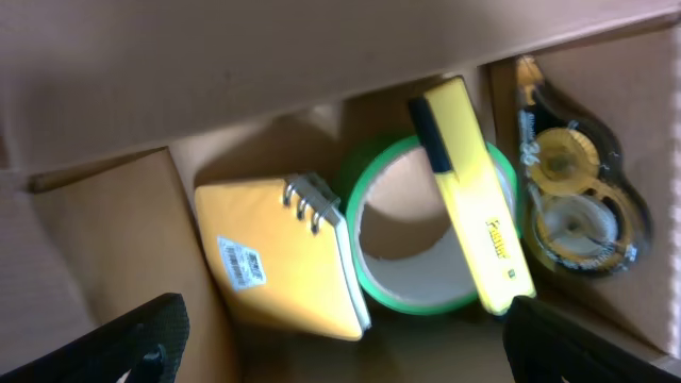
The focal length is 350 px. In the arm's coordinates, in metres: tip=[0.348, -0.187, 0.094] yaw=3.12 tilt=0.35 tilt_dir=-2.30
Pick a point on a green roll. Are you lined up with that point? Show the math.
Green roll: pixel (396, 281)
Spot straight below the gripper: (312, 248)
Offset right in the picture ≈ 0.046 m
Offset up in the picture ≈ -0.028 m
Picture right, in the arm's axes = (cos(yaw), sin(yaw)) = (cos(3.12), sin(3.12)) = (-1.000, 0.022)
Picture up, in the arm's axes = (-sin(yaw), cos(yaw)) = (-0.022, -1.000)
Move = offset right · picture right + offset up · picture up = 0.046 · (-1.000, 0.022) + (-0.028) · (-0.022, -1.000) = (-0.045, 0.029) m
New position = tip + move = (0.348, -0.187) + (-0.045, 0.029) = (0.303, -0.158) m
Length of the move = √((-0.045)² + 0.029²) = 0.054 m
Lined up (within 0.02 m)? 0.054 ≥ 0.02, so no
